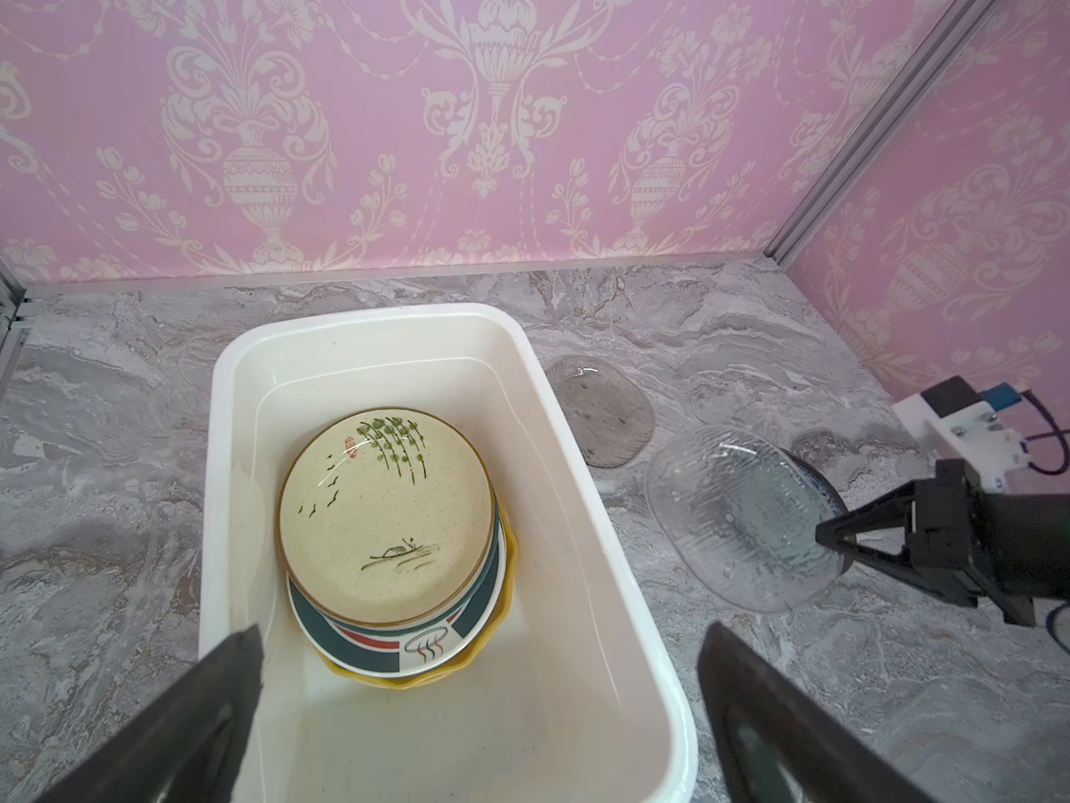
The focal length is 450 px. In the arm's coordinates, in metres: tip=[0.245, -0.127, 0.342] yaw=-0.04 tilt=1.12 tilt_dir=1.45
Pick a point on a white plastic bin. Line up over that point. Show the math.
White plastic bin: pixel (562, 721)
Going straight down, the gripper lands at: (405, 736)
Gap right in the image ≈ 0.129 m
Gap up in the image ≈ 0.008 m
Image right, in the arm's axes = (cos(yaw), sin(yaw)) = (cos(-0.04), sin(-0.04)) = (0.999, -0.040)
Image up, in the arm's axes = (-sin(yaw), cos(yaw)) = (0.040, 0.999)
Move = gap right × image right + gap up × image up = 0.129 × (0.999, -0.040) + 0.008 × (0.040, 0.999) = (0.129, 0.003) m
Goal = tip + move = (0.245, -0.127) + (0.129, 0.003) = (0.374, -0.124) m
Distance to move = √(0.129² + 0.003²) = 0.129 m
Lined up to begin with (within 0.02 m)? 0.129 ≥ 0.02, so no
